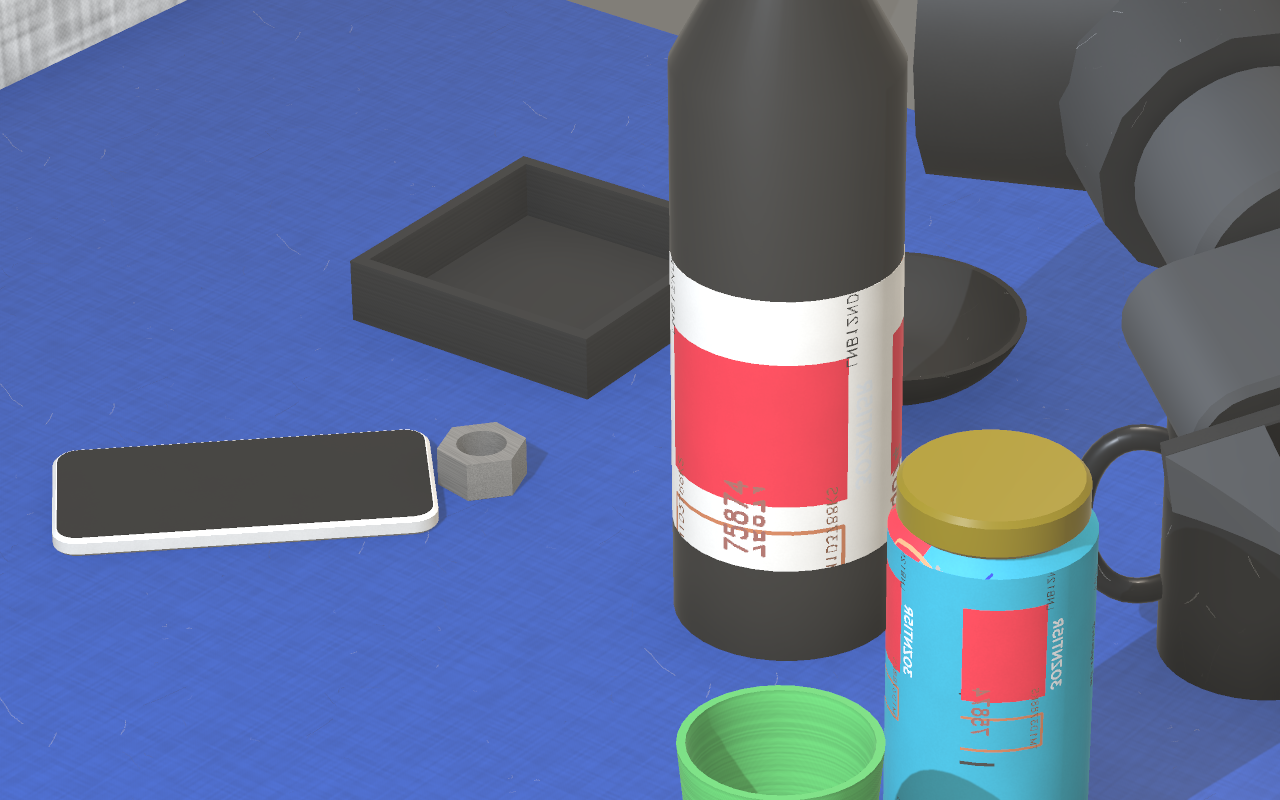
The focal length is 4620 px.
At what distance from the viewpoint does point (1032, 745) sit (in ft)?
5.25

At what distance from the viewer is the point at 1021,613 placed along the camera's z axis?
5.156 ft

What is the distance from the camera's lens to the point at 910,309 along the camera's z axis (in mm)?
1990

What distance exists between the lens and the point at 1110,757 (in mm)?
1702

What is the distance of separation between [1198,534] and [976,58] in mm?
486

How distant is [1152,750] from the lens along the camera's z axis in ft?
5.60

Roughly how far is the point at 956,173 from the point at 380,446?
630mm

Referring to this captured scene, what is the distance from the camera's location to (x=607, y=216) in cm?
206.0

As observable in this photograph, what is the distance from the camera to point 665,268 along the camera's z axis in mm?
2042

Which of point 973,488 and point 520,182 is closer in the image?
point 973,488

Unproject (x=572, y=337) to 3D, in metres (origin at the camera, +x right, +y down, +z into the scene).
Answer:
(-0.028, -0.026, 1.935)

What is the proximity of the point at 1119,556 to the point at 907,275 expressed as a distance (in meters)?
0.22

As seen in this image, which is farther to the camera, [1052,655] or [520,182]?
[520,182]

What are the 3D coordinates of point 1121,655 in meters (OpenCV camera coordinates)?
(0.184, 0.098, 1.764)

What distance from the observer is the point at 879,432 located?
1.73m

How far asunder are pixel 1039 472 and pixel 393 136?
652 millimetres

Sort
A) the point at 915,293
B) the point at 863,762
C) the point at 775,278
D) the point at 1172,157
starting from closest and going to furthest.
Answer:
the point at 1172,157 < the point at 863,762 < the point at 775,278 < the point at 915,293
